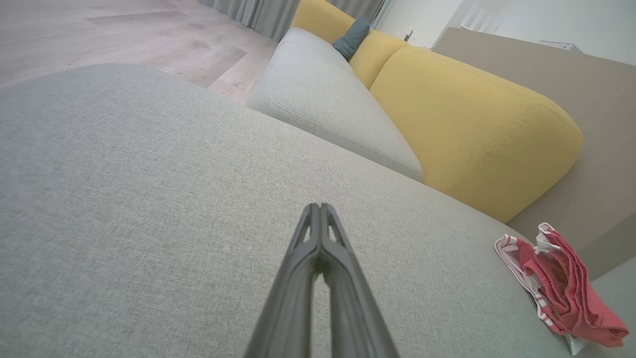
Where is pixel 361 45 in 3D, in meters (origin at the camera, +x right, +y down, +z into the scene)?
(0.381, -1.260, 2.095)

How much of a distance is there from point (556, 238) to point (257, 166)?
1.410 feet

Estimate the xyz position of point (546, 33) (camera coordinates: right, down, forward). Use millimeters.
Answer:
(1217, -837, 1214)

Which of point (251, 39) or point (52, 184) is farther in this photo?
point (251, 39)

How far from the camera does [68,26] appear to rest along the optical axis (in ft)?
3.462

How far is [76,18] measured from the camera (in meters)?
1.149

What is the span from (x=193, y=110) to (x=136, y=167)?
0.145m

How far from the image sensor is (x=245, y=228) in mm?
212

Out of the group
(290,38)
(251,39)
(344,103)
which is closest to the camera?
(344,103)

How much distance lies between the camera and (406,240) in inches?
12.12

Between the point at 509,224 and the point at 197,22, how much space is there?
2716 mm

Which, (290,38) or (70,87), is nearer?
(70,87)

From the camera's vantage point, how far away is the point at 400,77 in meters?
1.244

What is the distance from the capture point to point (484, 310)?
0.279 meters

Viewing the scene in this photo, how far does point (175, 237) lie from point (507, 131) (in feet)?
2.541

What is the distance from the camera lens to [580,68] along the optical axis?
760mm

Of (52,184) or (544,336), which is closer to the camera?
(52,184)

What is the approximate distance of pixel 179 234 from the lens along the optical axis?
18.2 centimetres

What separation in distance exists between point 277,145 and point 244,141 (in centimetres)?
4.9

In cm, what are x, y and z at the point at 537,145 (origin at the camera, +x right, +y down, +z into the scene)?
(57.9, -11.7, 61.9)

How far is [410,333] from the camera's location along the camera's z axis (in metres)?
0.213

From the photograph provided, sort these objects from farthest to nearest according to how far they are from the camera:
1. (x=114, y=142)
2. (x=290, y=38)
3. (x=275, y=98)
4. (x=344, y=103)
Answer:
1. (x=290, y=38)
2. (x=344, y=103)
3. (x=275, y=98)
4. (x=114, y=142)

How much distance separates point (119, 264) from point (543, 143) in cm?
87.6
